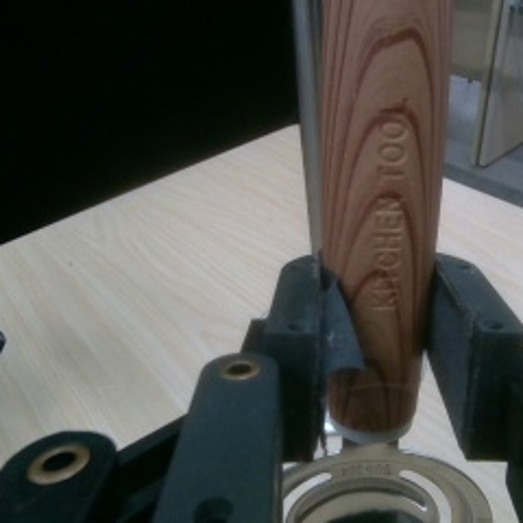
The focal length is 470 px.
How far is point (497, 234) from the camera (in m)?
0.499
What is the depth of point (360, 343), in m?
0.098
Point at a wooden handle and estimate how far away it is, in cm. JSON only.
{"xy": [386, 35], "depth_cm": 8.0}
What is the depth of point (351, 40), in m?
0.081
